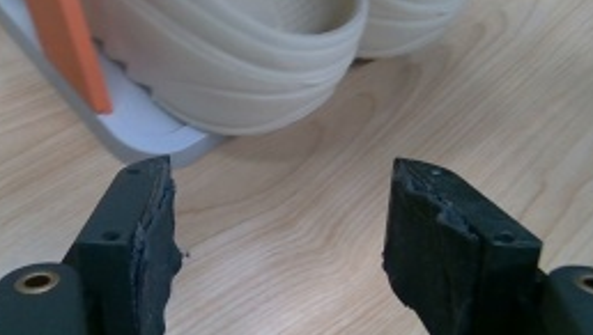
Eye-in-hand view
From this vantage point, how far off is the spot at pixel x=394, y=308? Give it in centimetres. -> 20.3 centimetres
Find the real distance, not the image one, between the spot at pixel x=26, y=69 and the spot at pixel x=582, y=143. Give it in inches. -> 12.1 inches
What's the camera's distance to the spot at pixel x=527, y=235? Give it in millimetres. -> 79 millimetres
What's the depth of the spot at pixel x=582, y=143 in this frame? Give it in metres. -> 0.320 metres
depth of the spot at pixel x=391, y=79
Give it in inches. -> 11.4 inches
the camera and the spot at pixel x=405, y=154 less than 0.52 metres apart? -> Yes
